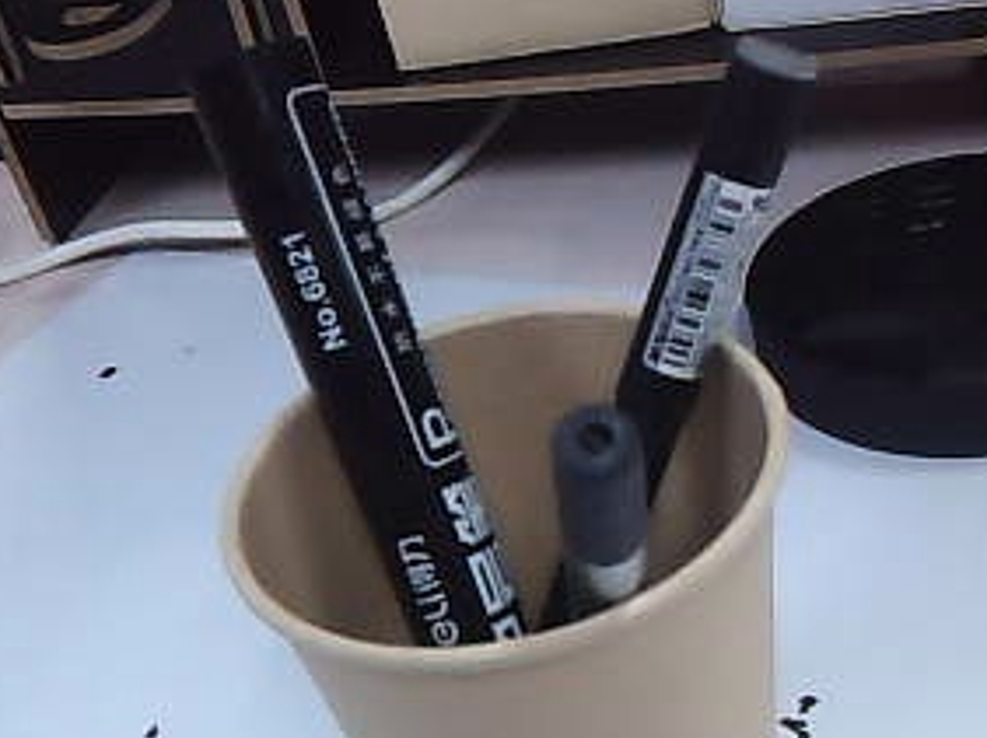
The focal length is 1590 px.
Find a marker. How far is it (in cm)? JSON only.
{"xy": [267, 103], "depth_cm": 20.9}
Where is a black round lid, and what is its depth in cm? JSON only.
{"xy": [974, 302], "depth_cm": 36.9}
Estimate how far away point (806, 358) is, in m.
0.345
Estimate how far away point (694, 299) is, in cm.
21.0
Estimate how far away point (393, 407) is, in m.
0.217
